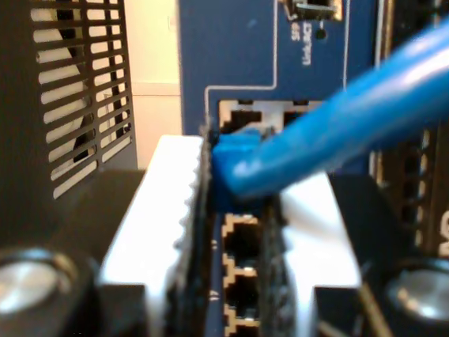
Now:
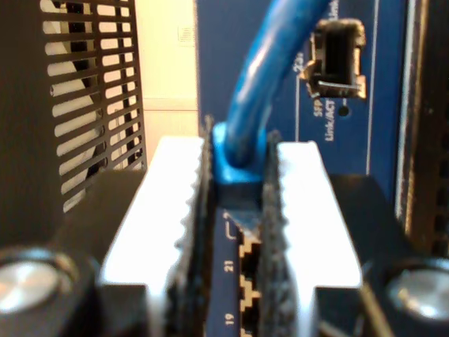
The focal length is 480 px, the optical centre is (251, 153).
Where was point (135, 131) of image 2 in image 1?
[123, 105]
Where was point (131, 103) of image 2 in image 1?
[119, 76]
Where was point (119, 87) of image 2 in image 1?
[106, 59]
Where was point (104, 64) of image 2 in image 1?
[91, 35]
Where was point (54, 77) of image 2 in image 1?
[41, 44]
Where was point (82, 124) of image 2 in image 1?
[69, 93]
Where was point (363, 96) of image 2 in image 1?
[339, 18]
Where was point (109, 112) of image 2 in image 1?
[96, 84]
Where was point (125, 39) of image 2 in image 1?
[112, 11]
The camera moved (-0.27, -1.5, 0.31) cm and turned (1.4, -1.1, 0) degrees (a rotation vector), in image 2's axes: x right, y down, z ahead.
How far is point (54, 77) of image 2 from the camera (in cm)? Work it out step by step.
Match in image 1: (41, 44)
Lens distortion: small
Without the rotation = (41, 44) rotated by (-1.4, 1.1, 0) degrees = (53, 57)
Shift in y = 57 - 77 = -20 px
Pixels from centre = 57 - 153 = -96 px
Depth = (focal length · move down - pixels from centre · move ahead) / shift = (480 · (-1.5) - (-96) · 0.31) / (-20) = (-720 - (-29.76)) / (-20) = -690.24 / (-20) = 34.5 cm
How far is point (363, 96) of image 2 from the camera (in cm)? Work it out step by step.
Match in image 1: (339, 18)
Lens distortion: small
Without the rotation = (339, 18) rotated by (-1.4, 1.1, 0) degrees = (348, 30)
Shift in y = 30 - 96 = -66 px
Pixels from centre = 30 - 153 = -123 px
Depth = (focal length · move down - pixels from centre · move ahead) / shift = (480 · (-1.5) - (-123) · 0.31) / (-66) = (-720 - (-38.13)) / (-66) = -681.87 / (-66) = 10.3 cm
